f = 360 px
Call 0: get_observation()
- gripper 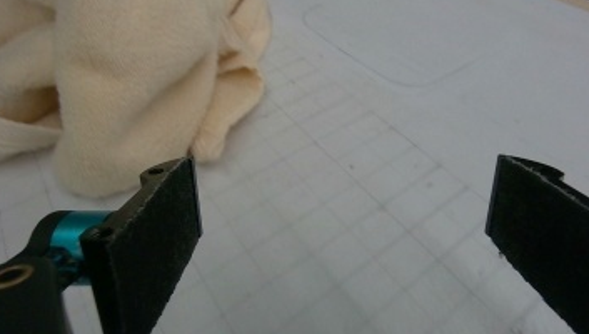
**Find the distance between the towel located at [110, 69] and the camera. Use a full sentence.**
The distance between the lens and the towel located at [110, 69] is 16.9 cm.

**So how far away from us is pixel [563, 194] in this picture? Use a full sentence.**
The estimated depth of pixel [563, 194] from the camera is 7.6 cm.

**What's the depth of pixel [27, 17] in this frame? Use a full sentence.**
The camera sees pixel [27, 17] at a depth of 21.9 cm.

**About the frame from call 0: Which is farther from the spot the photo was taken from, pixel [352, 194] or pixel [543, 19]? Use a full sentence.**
Of pixel [352, 194] and pixel [543, 19], the more remote from the camera is pixel [543, 19].

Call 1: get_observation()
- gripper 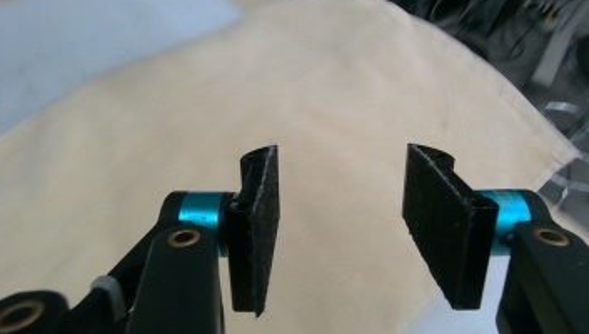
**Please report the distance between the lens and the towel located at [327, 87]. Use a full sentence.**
The camera sees the towel located at [327, 87] at a depth of 39.4 cm.

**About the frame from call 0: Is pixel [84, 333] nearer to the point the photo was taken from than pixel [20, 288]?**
nope

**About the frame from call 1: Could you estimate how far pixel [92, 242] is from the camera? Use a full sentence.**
Seen from the camera, pixel [92, 242] lies at a depth of 29.7 cm.

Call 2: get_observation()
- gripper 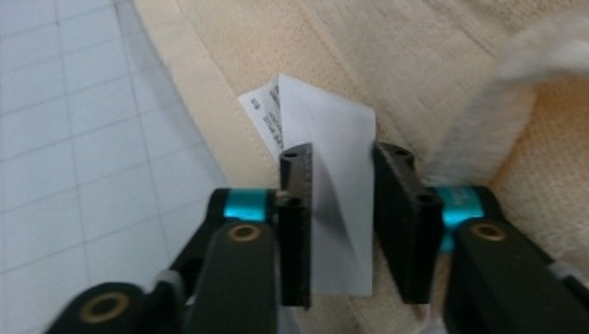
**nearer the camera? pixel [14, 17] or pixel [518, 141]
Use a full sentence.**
Out of pixel [14, 17] and pixel [518, 141], closest to the camera is pixel [518, 141].

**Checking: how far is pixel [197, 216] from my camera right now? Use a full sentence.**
The distance between the lens and pixel [197, 216] is 9.9 cm.

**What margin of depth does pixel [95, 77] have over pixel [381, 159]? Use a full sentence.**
From the camera, pixel [95, 77] is more distant than pixel [381, 159] by 3.1 cm.

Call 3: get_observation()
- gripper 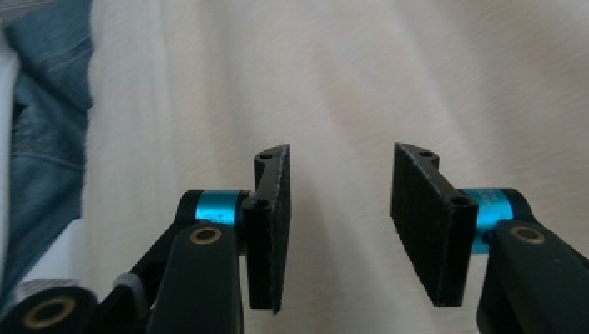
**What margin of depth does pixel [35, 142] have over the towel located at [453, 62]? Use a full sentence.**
In this image, pixel [35, 142] is behind the towel located at [453, 62] by roughly 6.3 cm.

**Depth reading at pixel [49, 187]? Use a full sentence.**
Pixel [49, 187] lies at roughly 23.4 cm from the camera.

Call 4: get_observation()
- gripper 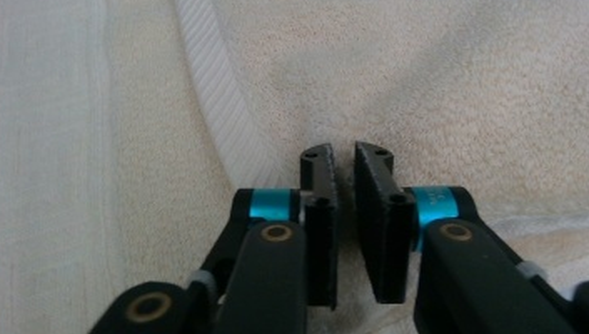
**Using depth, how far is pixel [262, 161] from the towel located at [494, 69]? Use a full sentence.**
distance from pixel [262, 161] to the towel located at [494, 69] is roughly 11.8 cm

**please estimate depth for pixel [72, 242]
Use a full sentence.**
Pixel [72, 242] appears at a camera distance of 15.2 cm.

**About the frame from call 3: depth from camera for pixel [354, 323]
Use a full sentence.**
In camera coordinates, pixel [354, 323] has a depth of 12.2 cm.

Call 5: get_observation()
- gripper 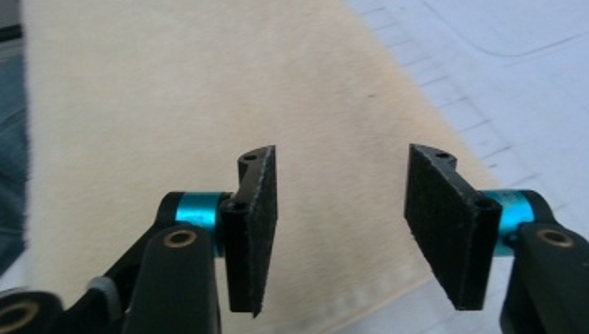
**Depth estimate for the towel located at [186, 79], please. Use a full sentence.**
The photo places the towel located at [186, 79] at a depth of 22.6 cm.

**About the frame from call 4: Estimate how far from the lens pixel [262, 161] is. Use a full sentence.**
The depth of pixel [262, 161] is 15.6 cm.

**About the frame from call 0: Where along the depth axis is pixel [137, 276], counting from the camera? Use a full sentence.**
The range from the camera to pixel [137, 276] is 7.3 cm.

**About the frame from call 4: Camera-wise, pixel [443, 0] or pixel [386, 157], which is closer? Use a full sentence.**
In the depth comparison of pixel [443, 0] and pixel [386, 157], the closer one is pixel [386, 157].

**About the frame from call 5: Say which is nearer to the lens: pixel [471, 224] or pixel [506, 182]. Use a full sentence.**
Checking pixel [471, 224] against pixel [506, 182], the one with less depth is pixel [471, 224].

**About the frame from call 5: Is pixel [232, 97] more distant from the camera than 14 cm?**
yep

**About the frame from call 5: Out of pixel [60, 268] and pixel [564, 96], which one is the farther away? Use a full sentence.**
Of the pair pixel [60, 268] and pixel [564, 96], the one farther out is pixel [564, 96].

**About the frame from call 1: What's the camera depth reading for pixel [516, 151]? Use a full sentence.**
The depth of pixel [516, 151] is 35.8 cm.

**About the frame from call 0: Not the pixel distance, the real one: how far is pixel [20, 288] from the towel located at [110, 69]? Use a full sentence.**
The direct distance between pixel [20, 288] and the towel located at [110, 69] works out to 13.6 cm.

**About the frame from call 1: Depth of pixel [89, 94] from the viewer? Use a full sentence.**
The camera sees pixel [89, 94] at a depth of 38.4 cm.

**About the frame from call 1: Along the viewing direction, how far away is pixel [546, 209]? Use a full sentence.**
The distance between the lens and pixel [546, 209] is 7.8 cm.

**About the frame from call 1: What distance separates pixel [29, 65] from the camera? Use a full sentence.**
From where the picture was taken, pixel [29, 65] is about 40.7 cm away.

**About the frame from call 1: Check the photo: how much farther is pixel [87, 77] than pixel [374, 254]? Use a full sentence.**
Behind pixel [374, 254], at a greater camera distance, sits pixel [87, 77], by 9.6 cm.

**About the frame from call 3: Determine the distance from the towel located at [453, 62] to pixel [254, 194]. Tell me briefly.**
Straight-line distance, the towel located at [453, 62] to pixel [254, 194]: 13.4 cm.

